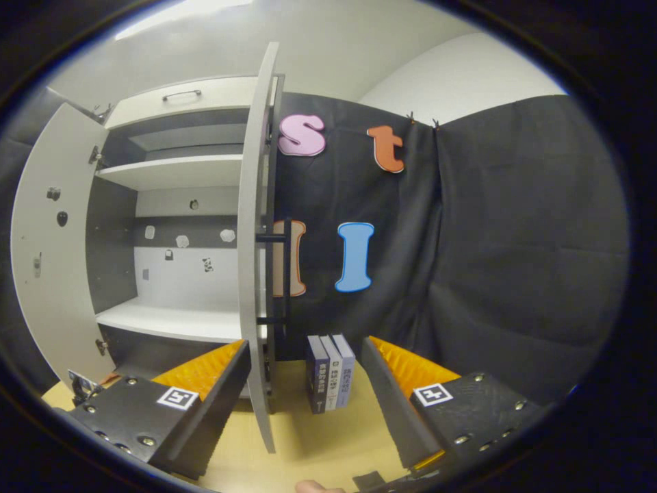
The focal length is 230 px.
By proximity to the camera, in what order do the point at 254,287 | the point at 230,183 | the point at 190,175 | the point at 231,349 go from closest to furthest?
the point at 231,349, the point at 254,287, the point at 190,175, the point at 230,183

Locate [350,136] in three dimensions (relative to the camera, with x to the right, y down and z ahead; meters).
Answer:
(0.111, -0.549, 0.858)

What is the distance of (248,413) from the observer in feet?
1.569

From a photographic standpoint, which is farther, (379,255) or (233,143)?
(379,255)

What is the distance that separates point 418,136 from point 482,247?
2.296ft

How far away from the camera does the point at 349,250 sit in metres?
0.871

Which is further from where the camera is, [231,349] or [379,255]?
[379,255]

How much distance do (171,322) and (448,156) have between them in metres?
1.384

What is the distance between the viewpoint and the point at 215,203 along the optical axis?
2.055ft

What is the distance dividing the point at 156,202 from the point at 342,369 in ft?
2.792

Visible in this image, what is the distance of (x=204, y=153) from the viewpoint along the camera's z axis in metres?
0.604

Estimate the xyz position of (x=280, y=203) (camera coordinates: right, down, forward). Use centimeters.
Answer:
(-17.7, -18.2, 78.7)

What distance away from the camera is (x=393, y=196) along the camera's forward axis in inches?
36.27

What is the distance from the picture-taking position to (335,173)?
0.840 meters

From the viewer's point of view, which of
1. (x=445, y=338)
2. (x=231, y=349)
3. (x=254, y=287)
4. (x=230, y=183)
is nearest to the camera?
(x=231, y=349)

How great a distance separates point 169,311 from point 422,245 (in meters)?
1.056

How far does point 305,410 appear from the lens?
21.58 inches

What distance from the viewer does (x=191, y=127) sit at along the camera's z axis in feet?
1.503

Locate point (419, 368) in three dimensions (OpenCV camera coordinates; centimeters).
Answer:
(5.4, 7.7, 10.0)

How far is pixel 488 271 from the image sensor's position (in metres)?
0.706

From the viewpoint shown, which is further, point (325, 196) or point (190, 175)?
point (325, 196)

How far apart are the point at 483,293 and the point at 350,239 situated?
24.38 inches

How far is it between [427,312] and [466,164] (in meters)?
0.833
